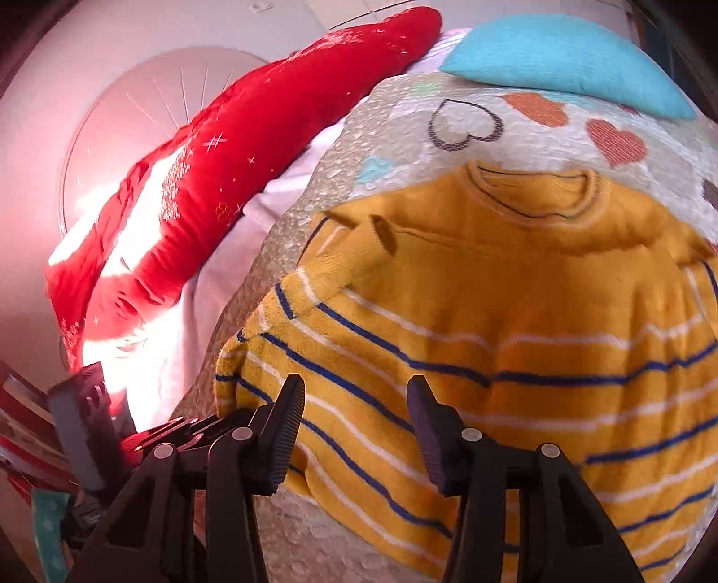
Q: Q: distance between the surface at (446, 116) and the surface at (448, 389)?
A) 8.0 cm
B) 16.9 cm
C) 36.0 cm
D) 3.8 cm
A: C
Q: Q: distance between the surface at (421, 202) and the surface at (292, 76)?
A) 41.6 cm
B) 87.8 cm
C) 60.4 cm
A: A
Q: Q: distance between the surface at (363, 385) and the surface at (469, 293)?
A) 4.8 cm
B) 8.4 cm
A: B
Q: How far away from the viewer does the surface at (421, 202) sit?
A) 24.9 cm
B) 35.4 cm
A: A
